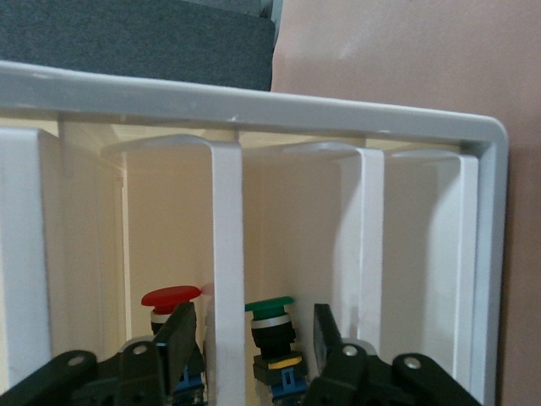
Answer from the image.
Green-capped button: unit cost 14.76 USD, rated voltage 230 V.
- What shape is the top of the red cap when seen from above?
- round
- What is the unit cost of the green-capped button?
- The green-capped button has a unit cost of 14.76 USD.
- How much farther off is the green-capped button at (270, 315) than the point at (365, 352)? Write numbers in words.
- Five inches.
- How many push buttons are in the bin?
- two
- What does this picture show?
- A white bin with dividers holds a red-capped and a green-capped push button, with black gripper fingers reaching in from the bottom of the view.
